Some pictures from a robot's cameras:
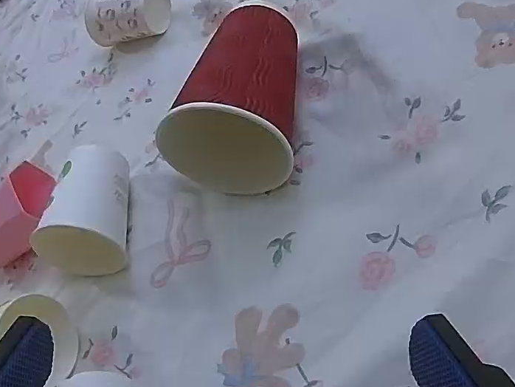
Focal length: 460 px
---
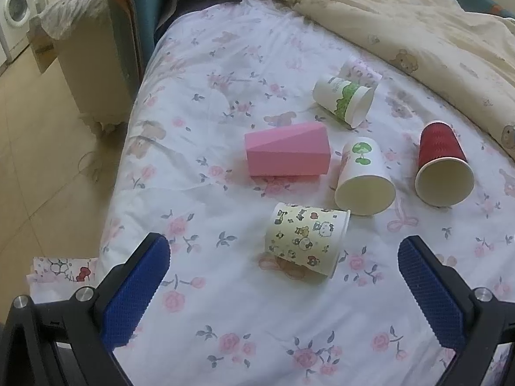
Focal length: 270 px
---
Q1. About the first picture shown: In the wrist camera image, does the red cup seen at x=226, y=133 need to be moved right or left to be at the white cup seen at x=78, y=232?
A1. left

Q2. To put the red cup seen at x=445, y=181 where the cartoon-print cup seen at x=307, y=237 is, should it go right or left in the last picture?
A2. left

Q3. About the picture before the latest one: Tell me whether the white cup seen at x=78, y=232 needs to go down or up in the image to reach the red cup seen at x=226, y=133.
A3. up

